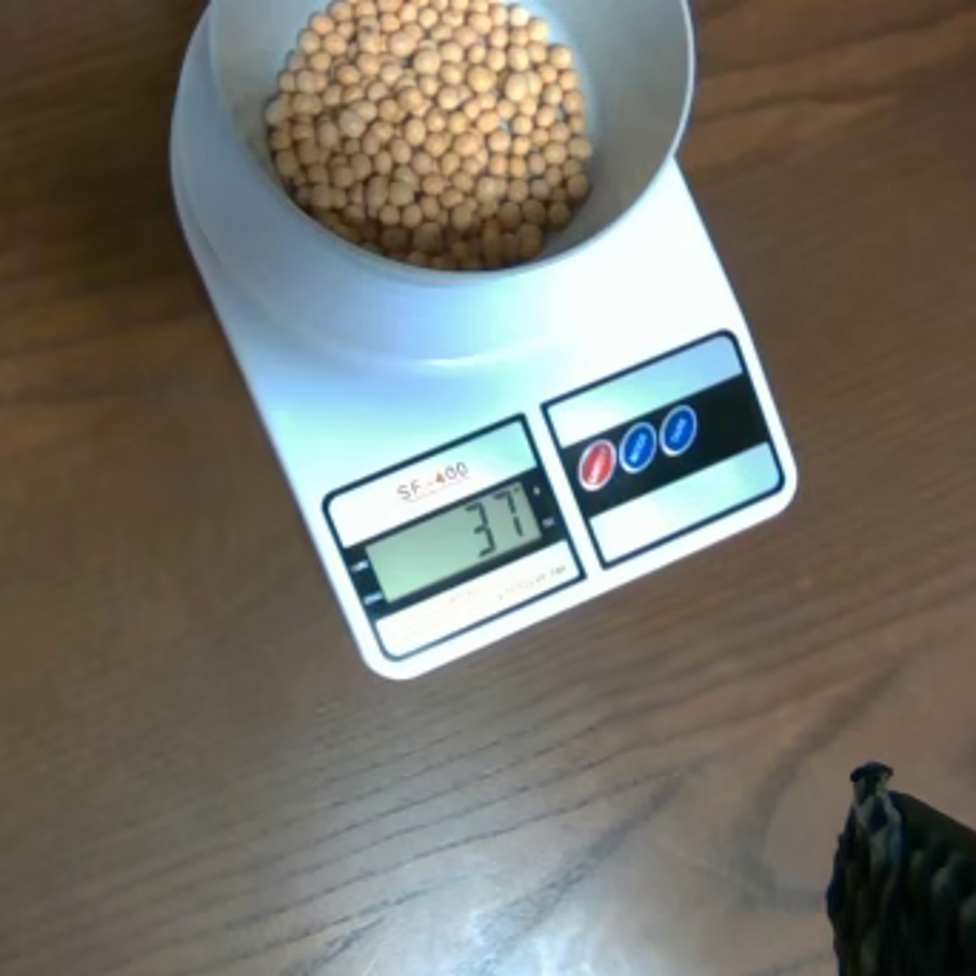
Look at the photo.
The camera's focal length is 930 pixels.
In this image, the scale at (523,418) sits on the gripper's right.
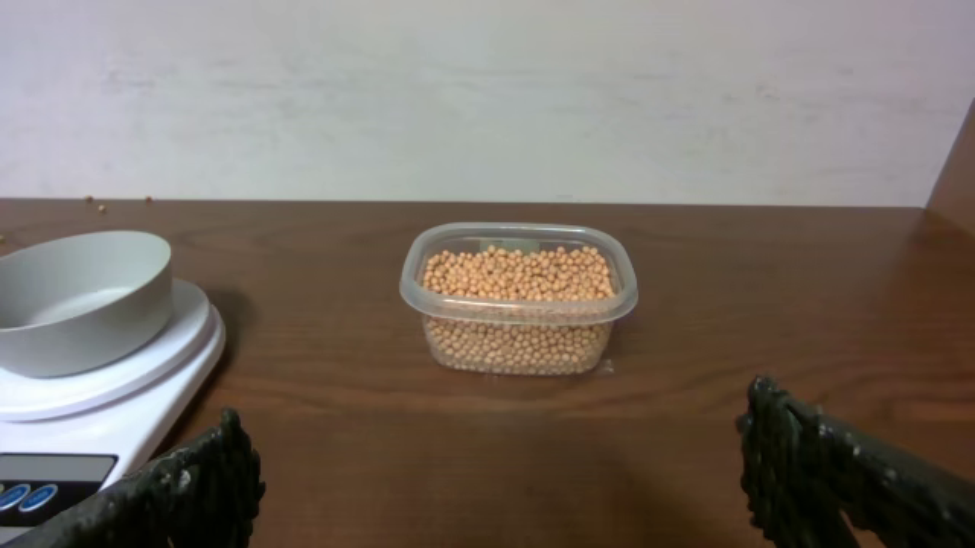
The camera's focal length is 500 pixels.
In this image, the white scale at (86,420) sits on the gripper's left.
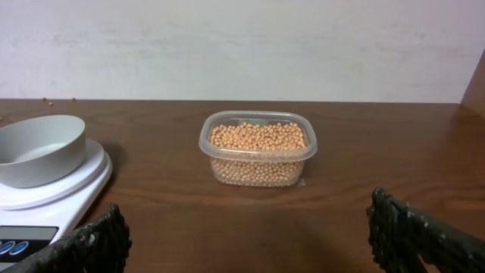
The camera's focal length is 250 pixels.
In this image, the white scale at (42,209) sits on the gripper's left.
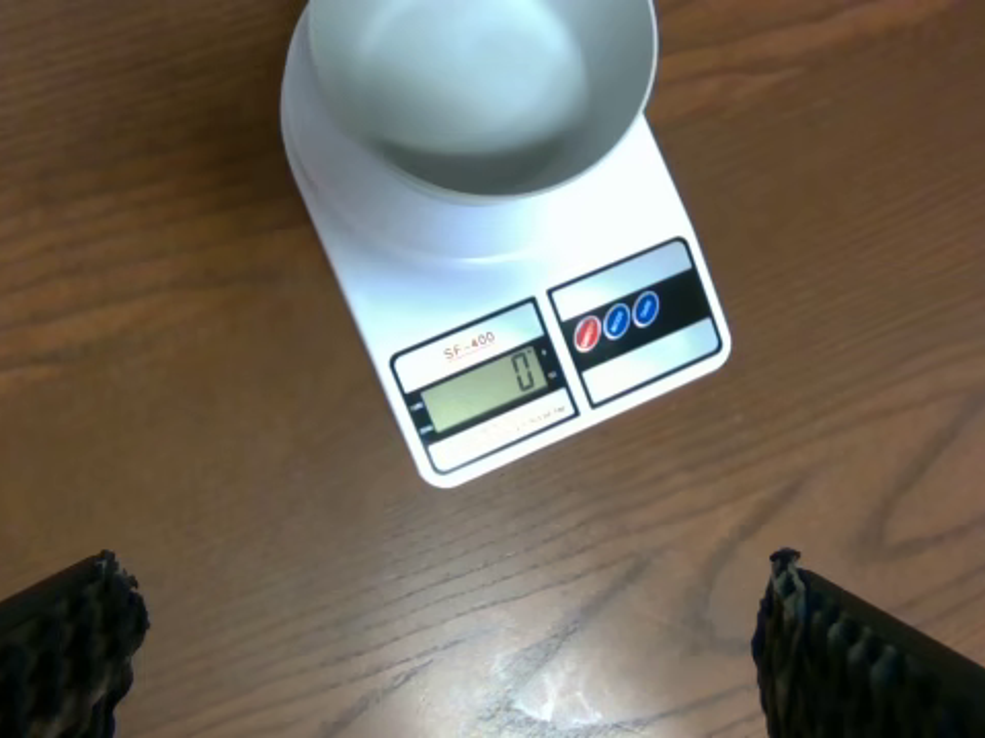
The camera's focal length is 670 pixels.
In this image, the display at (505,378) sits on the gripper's right.
